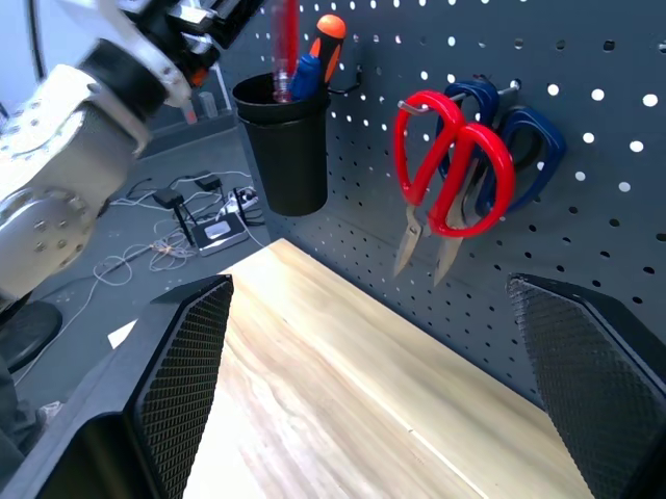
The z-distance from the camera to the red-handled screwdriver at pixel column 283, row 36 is 0.33 metres.
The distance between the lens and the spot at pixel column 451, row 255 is 0.31 metres.
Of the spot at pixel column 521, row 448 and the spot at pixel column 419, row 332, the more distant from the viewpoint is the spot at pixel column 419, row 332.
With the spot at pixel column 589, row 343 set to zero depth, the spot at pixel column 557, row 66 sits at 0.14 metres.
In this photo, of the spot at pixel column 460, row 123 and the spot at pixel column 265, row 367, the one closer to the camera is the spot at pixel column 460, row 123.
